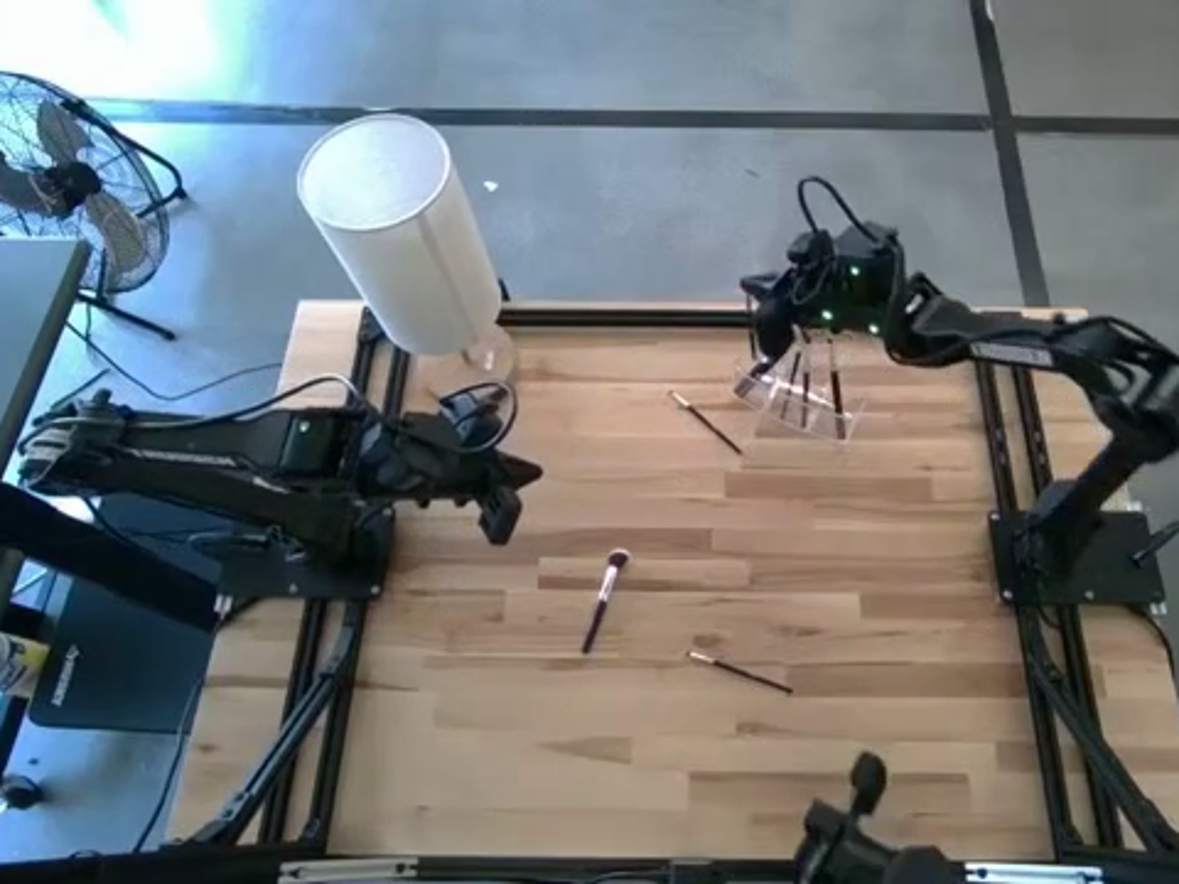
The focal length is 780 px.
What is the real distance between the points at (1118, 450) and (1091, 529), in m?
0.237
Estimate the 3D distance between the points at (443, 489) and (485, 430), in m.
0.075
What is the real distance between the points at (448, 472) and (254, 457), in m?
0.172
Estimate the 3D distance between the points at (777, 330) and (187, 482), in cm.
65.5
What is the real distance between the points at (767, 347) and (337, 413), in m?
0.470
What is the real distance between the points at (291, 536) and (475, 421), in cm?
29.1
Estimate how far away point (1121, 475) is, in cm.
78.2
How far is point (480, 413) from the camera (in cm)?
77.1
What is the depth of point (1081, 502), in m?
0.856
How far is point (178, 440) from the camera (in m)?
0.694
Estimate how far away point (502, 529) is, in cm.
77.0
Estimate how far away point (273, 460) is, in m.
0.690
